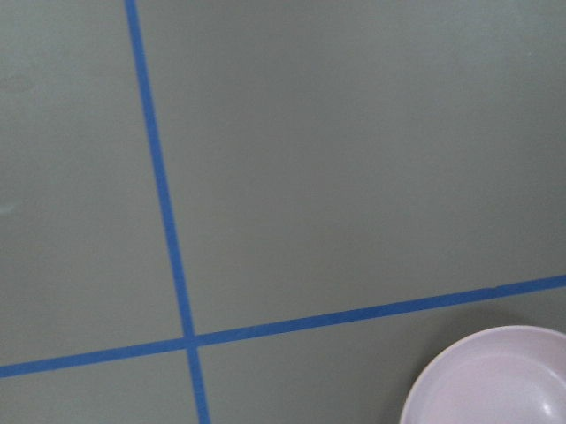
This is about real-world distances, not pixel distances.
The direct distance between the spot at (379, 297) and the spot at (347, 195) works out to 9.3cm.
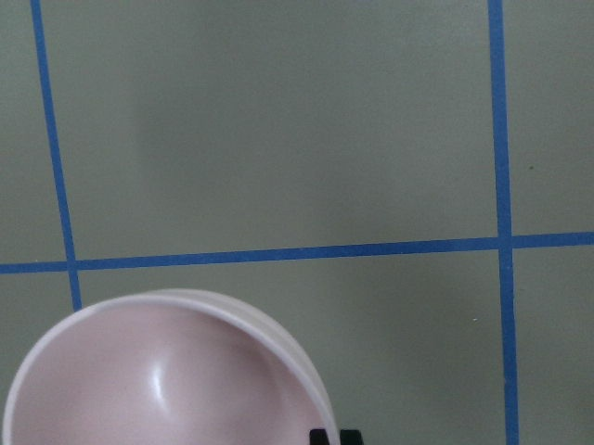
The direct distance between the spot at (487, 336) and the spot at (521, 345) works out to 2.6cm.
